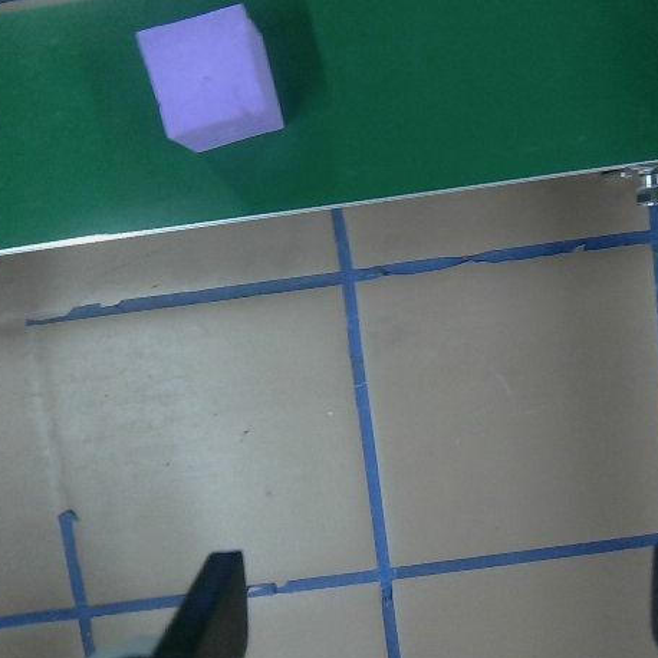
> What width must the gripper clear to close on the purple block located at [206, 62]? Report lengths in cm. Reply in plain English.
About 6.9 cm, judging by the image.
